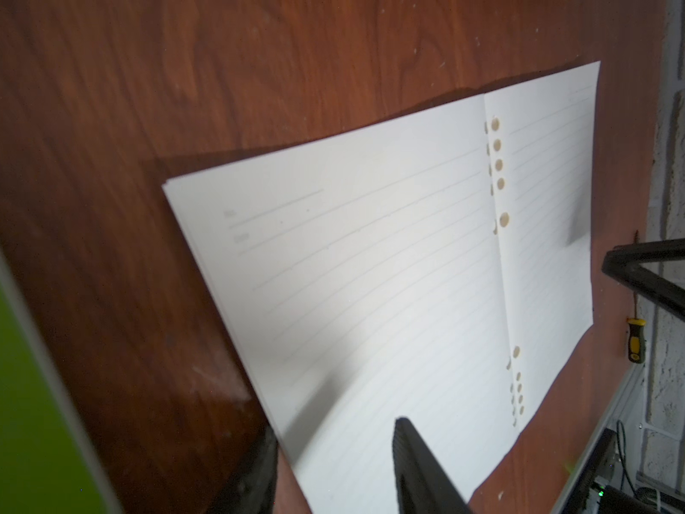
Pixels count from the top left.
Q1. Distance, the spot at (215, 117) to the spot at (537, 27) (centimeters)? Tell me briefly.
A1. The distance is about 20.1 centimeters.

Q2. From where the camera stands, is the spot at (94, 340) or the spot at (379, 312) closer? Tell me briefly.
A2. That would be the spot at (94, 340).

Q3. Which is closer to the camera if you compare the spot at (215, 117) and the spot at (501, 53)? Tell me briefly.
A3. The spot at (215, 117) is closer to the camera.

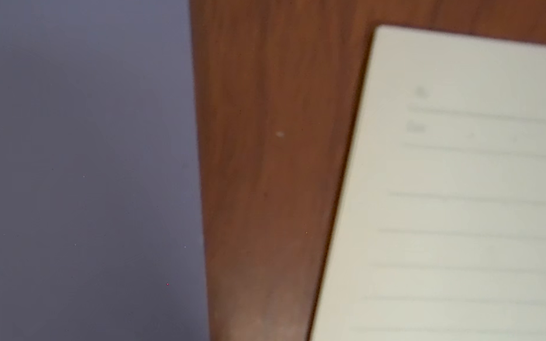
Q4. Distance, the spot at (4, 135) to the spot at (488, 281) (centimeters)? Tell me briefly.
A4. The distance is about 11.7 centimeters.

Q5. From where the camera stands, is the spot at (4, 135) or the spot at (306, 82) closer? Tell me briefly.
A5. That would be the spot at (4, 135).

